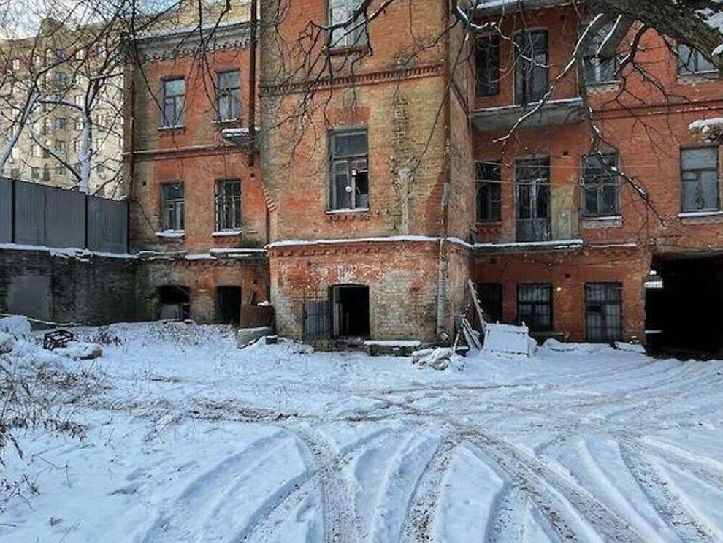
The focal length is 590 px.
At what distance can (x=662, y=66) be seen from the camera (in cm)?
1547

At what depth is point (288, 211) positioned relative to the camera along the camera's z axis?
51.1 feet

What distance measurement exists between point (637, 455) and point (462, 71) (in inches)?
501

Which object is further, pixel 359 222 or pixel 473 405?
pixel 359 222

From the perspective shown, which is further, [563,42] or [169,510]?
[563,42]

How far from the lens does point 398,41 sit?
46.6ft

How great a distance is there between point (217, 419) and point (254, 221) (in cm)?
1314

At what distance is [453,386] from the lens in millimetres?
10189

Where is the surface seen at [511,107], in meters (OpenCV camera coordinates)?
(4.28, -4.68, 16.00)

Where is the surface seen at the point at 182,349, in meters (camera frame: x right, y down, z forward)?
(-4.33, 1.89, 15.28)

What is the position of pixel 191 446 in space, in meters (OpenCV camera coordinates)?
(-1.64, 1.72, 6.16)

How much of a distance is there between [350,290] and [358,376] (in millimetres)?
5607

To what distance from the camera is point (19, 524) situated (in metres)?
4.30

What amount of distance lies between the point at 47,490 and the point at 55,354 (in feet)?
29.5

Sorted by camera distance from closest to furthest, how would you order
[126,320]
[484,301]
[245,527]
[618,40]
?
[245,527], [618,40], [484,301], [126,320]

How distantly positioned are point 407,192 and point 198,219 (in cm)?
966

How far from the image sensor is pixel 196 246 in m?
21.0

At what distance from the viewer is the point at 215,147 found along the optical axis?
20.8 meters

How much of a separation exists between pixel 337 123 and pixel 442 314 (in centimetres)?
559

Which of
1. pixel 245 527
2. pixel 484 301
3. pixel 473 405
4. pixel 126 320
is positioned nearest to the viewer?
pixel 245 527

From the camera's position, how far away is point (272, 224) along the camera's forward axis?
52.6ft

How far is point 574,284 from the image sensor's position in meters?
16.0

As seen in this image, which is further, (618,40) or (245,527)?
(618,40)
